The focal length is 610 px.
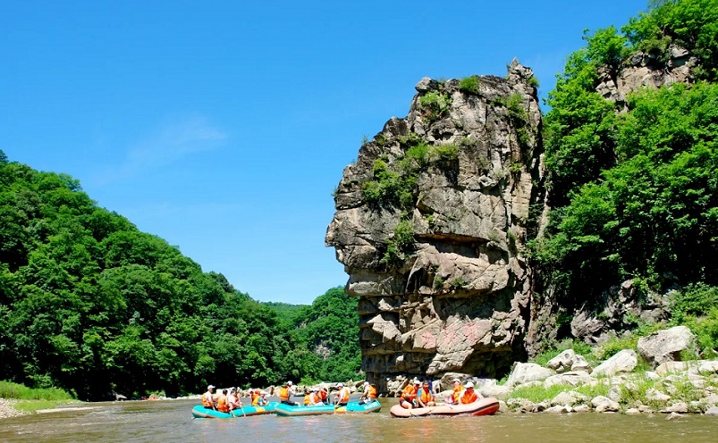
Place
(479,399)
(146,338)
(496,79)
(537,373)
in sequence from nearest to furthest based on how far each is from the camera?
(479,399), (537,373), (496,79), (146,338)

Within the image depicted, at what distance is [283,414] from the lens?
80.2 feet

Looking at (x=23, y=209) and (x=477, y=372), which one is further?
(x=23, y=209)

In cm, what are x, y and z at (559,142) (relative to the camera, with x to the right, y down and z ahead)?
(1119, -442, 3412)

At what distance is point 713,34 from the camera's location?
1288 inches

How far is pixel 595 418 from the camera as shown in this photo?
1655cm

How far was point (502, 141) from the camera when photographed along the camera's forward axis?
32.8m

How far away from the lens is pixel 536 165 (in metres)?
34.8

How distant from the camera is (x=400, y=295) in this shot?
105ft

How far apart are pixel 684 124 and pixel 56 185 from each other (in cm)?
5447

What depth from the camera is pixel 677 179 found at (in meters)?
25.2

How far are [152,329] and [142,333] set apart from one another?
125cm

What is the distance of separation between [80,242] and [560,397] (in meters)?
41.5

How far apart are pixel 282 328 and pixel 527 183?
47329 millimetres

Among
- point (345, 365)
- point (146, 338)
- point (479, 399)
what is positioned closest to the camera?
point (479, 399)

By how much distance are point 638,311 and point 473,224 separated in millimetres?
8614

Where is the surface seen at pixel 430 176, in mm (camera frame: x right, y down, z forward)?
(3766, -2377, 32156)

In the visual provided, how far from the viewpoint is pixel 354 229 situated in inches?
1299

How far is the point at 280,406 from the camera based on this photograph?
2472 centimetres

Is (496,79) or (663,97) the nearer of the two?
(663,97)

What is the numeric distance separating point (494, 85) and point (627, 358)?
59.8 ft

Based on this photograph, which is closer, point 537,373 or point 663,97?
point 537,373

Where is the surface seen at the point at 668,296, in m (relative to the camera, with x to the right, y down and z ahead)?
(13.10, 3.20, 25.86)
